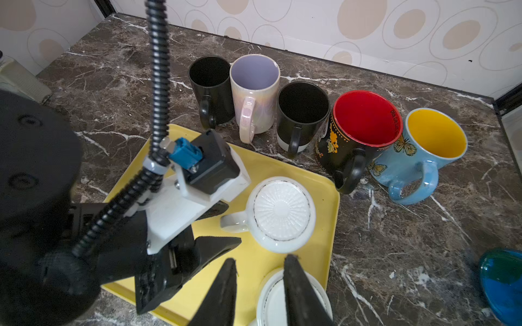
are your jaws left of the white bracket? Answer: no
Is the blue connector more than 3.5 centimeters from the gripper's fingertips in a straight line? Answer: yes
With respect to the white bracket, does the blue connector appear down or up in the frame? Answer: up
